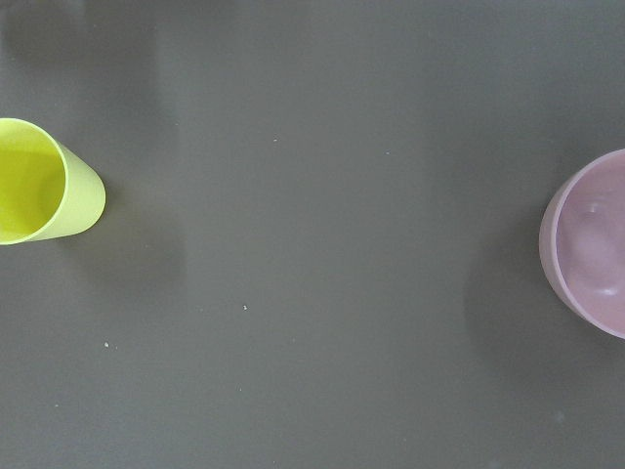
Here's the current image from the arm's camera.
camera range to the yellow cup at (38, 184): 13.1 inches
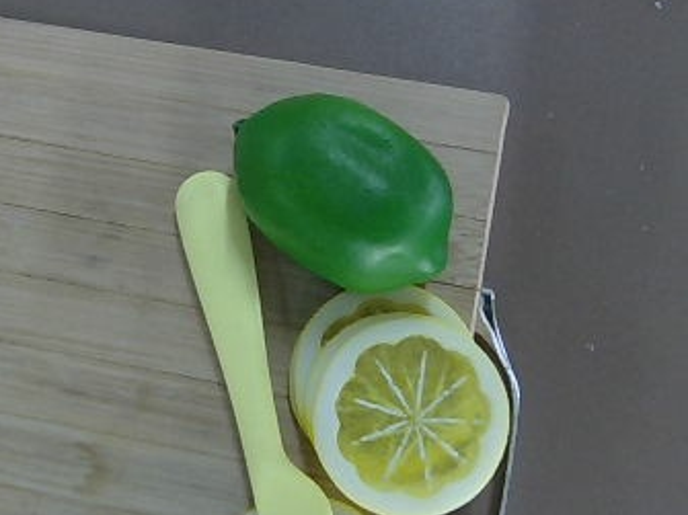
camera range to the point at (469, 257): 12.1 inches
